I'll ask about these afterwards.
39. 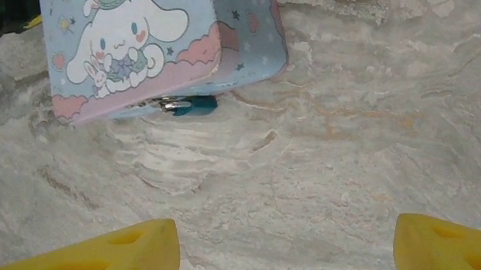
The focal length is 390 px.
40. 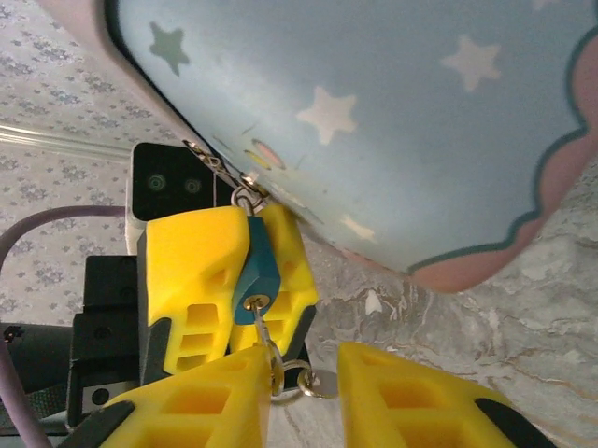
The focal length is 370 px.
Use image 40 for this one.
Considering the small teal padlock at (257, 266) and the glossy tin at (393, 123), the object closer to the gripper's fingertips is the small teal padlock.
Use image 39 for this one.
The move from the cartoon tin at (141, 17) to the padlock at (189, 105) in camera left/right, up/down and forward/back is 2.0 cm right, 5.7 cm down and 4.4 cm forward.
